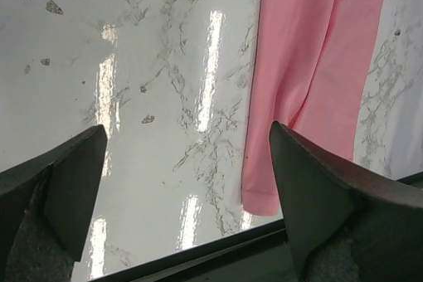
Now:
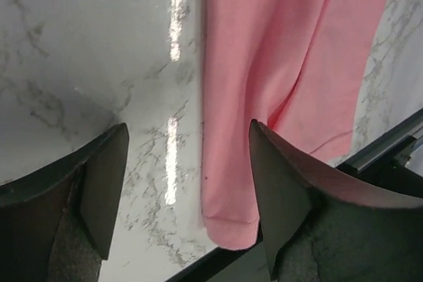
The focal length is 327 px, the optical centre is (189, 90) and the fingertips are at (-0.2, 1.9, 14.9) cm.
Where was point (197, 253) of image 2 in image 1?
[233, 227]
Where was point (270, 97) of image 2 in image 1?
[290, 106]
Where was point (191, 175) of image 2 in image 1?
[237, 153]
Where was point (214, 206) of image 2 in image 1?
[250, 181]
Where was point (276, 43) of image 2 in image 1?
[294, 72]
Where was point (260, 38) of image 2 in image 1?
[284, 70]
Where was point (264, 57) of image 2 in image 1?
[287, 80]
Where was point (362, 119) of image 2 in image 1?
[363, 159]
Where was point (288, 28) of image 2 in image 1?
[301, 64]
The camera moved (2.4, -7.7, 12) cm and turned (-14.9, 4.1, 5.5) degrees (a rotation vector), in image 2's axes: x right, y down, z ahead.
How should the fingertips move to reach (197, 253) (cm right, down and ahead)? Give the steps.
Match in image 1: (233, 227)
Lens distortion: small
With the camera's turn undone = (233, 227) rotated by (14.9, -4.1, -5.5) degrees = (215, 131)
Disparity in y = 131 - 253 = -122 px
Pixels from centre = 131 - 90 = 41 px
Depth = (focal length × move down - pixels from centre × move ahead) / disparity = (327 × (-7.7) - 41 × 12) / (-122) = (-2517.9 - 492) / (-122) = -3009.9 / (-122) = 24.7 cm
Right of the camera ≈ 0.6 cm
Down from the camera ≈ 12.5 cm
Offset = (right, down, depth) - fingertips = (0.6, 12.5, 24.7) - (-0.2, 1.9, 14.9) = (0.8, 10.6, 9.8) cm
If I closed now, would that point be between the fingertips? no
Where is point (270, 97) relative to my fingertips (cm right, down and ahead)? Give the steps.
Match in image 1: (290, 106)
Lens distortion: small
With the camera's turn undone = (290, 106) rotated by (14.9, -4.1, -5.5) degrees = (264, 12)
Disparity in y = 12 - 97 = -85 px
Pixels from centre = 12 - 90 = -78 px
Depth = (focal length × move down - pixels from centre × move ahead) / disparity = (327 × (-7.7) - (-78) × 12) / (-85) = (-2517.9 - (-936)) / (-85) = -1581.9 / (-85) = 18.6 cm
Right of the camera = (x - centre x) × depth / focal length = (270 - 189) × 18.6 / 327 = 4.6 cm
Down from the camera = (y - centre y) × depth / focal length = (97 - 90) × 18.6 / 327 = 0.4 cm
Offset = (right, down, depth) - fingertips = (4.6, 0.4, 18.6) - (-0.2, 1.9, 14.9) = (4.8, -1.5, 3.7) cm
If I closed now, would that point be between the fingertips? no
